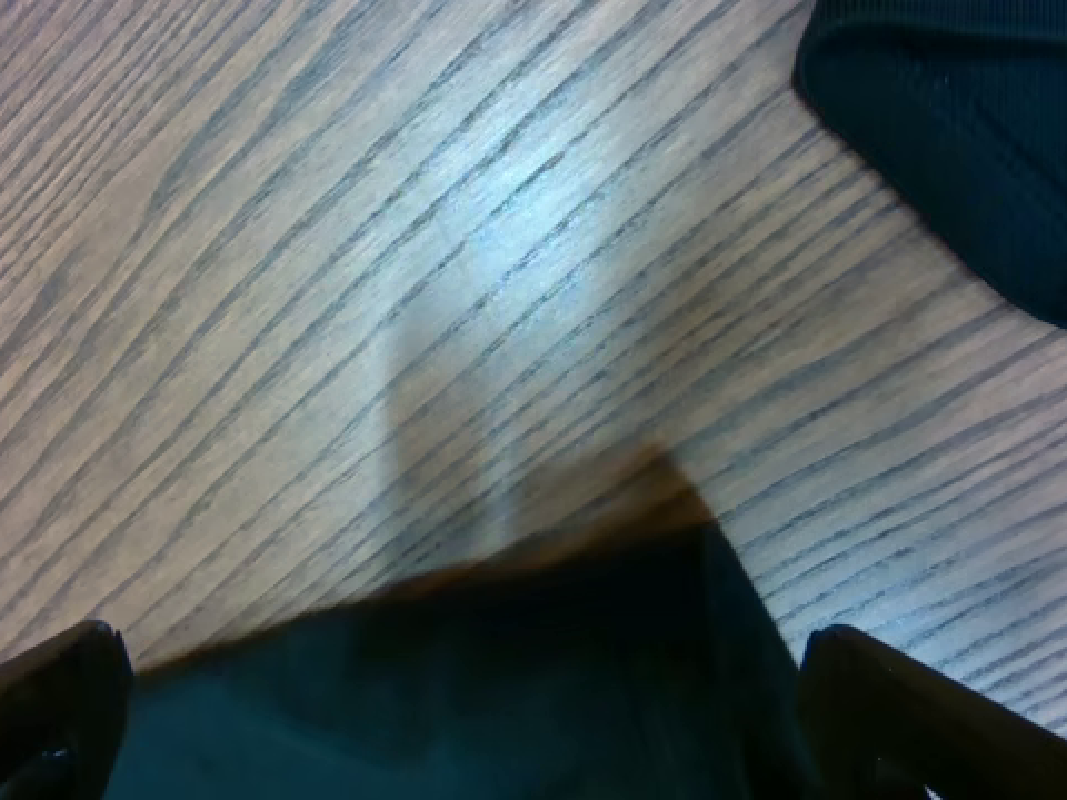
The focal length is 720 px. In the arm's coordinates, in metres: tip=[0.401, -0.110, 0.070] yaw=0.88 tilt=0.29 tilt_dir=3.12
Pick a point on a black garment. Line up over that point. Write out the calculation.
Black garment: at (999, 98)
Going straight down, the gripper lands at: (524, 479)
Error right in the picture ≈ 0.085 m
Error up in the picture ≈ 0.081 m
Picture right, in the arm's axes = (cos(yaw), sin(yaw)) = (cos(0.88), sin(0.88)) = (0.637, 0.771)
Picture up, in the arm's axes = (-sin(yaw), cos(yaw)) = (-0.771, 0.637)
Move = error right × picture right + error up × picture up = 0.085 × (0.637, 0.771) + 0.081 × (-0.771, 0.637) = (-0.008, 0.117) m
Target = tip + move = (0.401, -0.110) + (-0.008, 0.117) = (0.393, 0.007) m
Length of the move = √((-0.008)² + 0.117²) = 0.117 m
Lined up before the move (within 0.02 m)? 0.117 ≥ 0.02, so no
